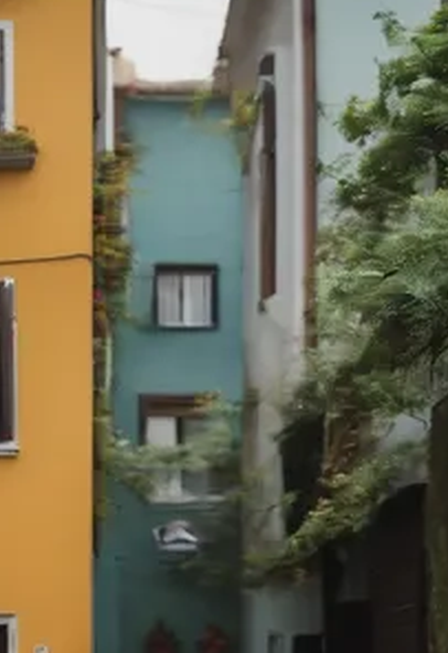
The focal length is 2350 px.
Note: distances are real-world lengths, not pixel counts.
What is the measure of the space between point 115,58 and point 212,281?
11.7 ft

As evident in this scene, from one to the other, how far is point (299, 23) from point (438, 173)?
653 centimetres

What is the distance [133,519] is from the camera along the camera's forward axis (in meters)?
32.7

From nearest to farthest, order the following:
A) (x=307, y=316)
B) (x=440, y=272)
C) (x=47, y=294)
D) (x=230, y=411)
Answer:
(x=440, y=272), (x=47, y=294), (x=307, y=316), (x=230, y=411)

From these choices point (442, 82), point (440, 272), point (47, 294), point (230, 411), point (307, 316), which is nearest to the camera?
point (440, 272)

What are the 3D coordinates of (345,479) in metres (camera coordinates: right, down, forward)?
(1.06, 1.33, 20.49)

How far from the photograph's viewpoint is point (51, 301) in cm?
1828

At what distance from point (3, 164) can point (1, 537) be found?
2.88 meters

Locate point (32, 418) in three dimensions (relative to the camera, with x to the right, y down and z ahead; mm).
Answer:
(-1487, 707, 18179)

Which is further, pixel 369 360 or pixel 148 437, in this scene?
pixel 148 437

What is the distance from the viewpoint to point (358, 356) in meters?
15.2

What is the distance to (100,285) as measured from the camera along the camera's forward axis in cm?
1976

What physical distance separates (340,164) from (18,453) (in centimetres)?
390

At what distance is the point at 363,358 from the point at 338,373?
14.0 ft

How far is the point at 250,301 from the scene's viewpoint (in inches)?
1099

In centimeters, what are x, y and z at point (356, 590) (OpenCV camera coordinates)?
(127, 253, 2251)

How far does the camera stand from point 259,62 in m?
25.9

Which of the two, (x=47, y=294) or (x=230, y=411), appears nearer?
(x=47, y=294)

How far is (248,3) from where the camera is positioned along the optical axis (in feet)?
85.5

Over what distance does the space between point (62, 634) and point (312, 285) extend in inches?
188

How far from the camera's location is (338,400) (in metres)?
20.0

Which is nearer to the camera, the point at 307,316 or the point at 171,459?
the point at 307,316

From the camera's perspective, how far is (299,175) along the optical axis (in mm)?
22703
